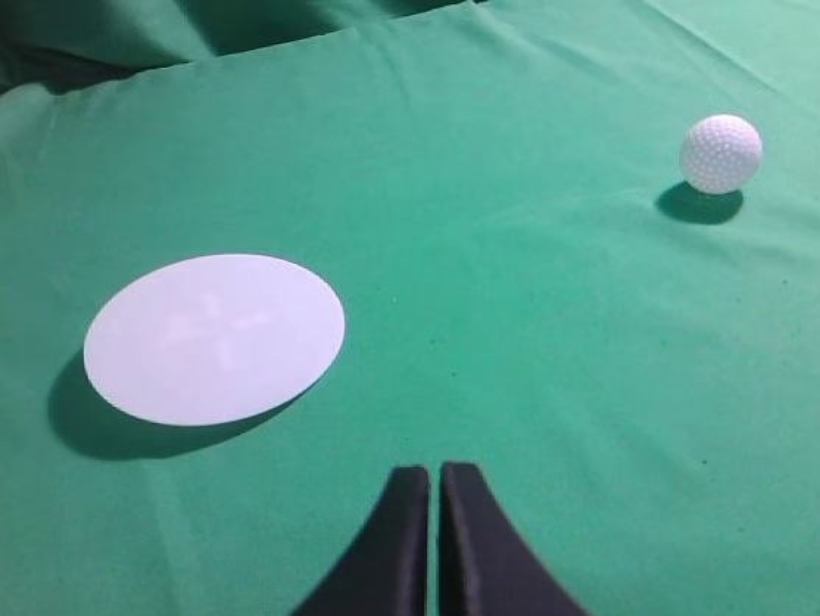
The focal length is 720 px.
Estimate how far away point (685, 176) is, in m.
0.39
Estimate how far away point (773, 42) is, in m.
0.52
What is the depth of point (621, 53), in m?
0.54
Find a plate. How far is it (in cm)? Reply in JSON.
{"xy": [217, 336], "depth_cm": 34.0}
